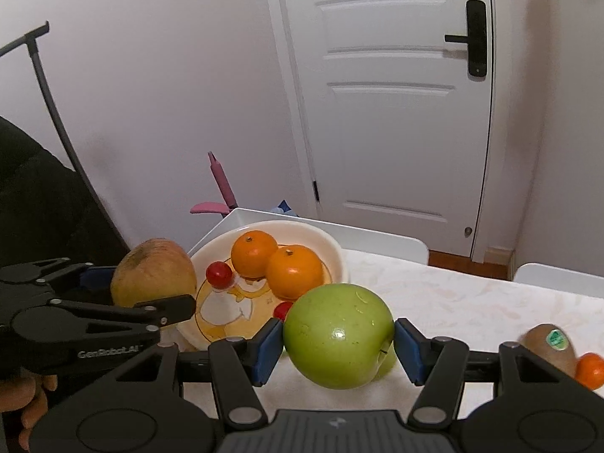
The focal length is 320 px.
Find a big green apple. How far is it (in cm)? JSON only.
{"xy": [337, 330], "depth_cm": 12.1}
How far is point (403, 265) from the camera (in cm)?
36.0
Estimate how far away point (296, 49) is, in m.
1.055
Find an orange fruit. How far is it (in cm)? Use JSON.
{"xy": [295, 267], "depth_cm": 31.3}
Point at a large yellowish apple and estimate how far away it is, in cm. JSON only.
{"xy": [157, 269], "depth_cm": 18.4}
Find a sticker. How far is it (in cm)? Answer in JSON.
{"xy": [555, 337], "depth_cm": 22.2}
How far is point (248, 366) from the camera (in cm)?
9.6
